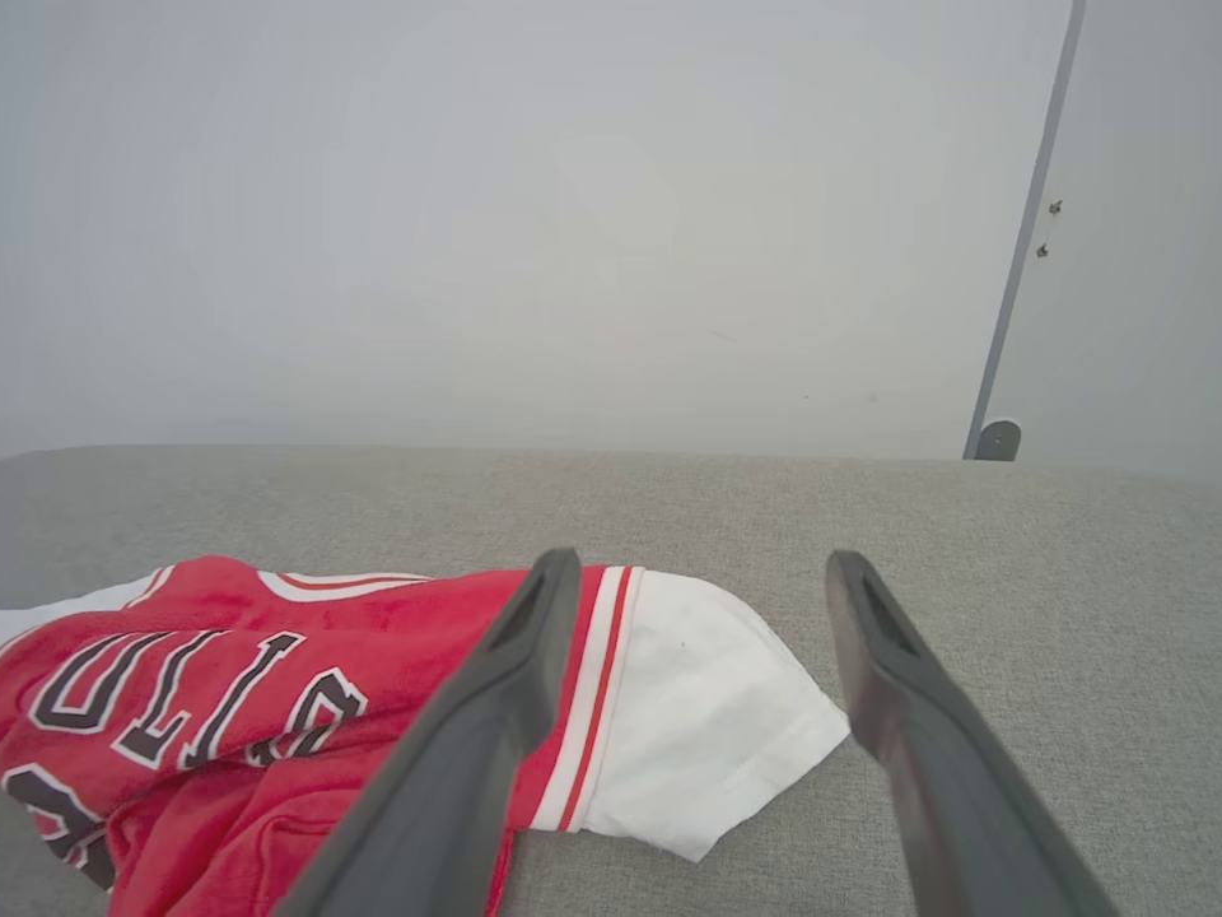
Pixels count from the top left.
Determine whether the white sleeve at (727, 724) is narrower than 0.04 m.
no
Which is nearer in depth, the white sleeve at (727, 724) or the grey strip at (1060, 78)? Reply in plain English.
Going with the white sleeve.
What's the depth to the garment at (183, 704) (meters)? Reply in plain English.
Maybe 0.220 m.
